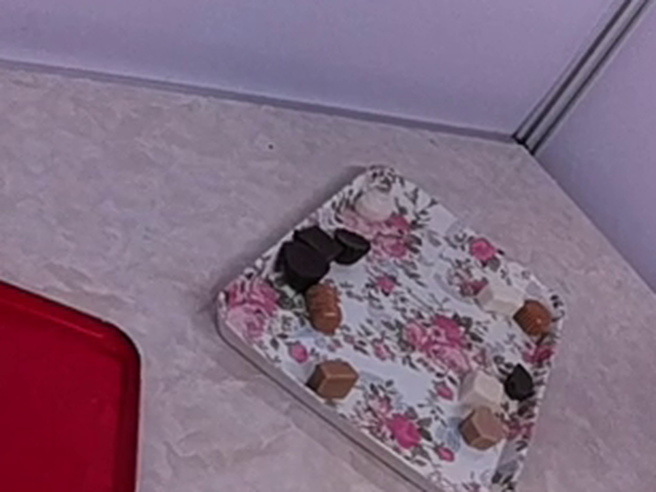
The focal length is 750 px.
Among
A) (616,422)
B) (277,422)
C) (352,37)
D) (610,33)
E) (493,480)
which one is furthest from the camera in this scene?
(610,33)

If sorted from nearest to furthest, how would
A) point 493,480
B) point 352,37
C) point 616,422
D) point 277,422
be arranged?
point 277,422 < point 493,480 < point 616,422 < point 352,37

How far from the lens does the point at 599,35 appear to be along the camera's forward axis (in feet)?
3.014

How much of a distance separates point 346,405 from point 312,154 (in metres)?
0.272

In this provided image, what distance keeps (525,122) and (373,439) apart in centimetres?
68.0

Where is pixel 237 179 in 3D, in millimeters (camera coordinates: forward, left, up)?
(566, 69, 49)

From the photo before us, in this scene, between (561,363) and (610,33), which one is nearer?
(561,363)

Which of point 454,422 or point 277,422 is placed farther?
point 454,422

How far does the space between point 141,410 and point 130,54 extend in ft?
1.160

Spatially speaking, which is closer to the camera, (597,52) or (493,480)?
(493,480)

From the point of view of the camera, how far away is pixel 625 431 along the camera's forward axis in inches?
22.50

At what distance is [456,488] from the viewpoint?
0.434 m

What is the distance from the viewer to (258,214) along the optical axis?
550 millimetres

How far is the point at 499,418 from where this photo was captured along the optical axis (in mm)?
506

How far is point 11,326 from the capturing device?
36.1 centimetres

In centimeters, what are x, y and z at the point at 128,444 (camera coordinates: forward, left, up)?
(34.7, 9.6, -9.5)

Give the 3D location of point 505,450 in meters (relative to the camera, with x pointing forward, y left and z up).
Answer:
(0.477, -0.114, -0.137)

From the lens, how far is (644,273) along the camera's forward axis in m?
0.907

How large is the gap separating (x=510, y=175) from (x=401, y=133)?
0.514ft

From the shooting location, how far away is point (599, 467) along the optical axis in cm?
51.9

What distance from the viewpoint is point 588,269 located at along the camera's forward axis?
77.2cm

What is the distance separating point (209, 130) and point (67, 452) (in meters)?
0.328

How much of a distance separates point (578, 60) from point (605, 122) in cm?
9.1
